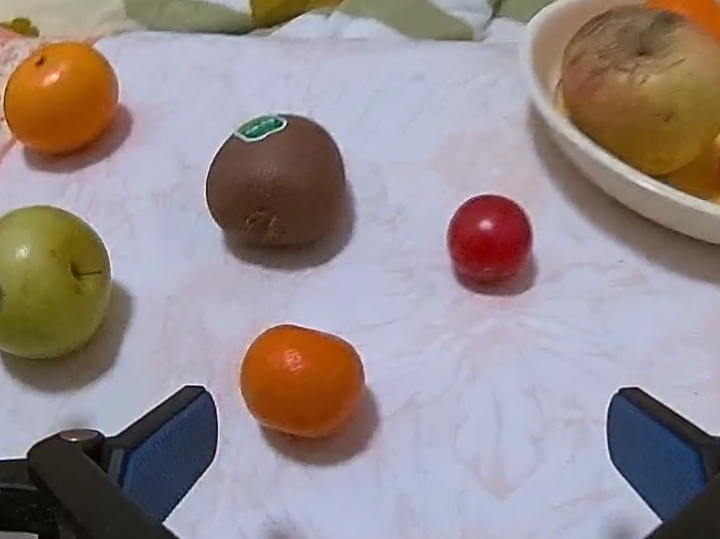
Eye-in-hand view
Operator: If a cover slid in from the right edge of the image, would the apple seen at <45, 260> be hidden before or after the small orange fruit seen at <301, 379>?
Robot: after
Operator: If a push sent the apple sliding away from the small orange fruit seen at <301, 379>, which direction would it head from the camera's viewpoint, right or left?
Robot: left
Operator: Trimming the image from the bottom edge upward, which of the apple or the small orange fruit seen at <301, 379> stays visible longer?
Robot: the apple
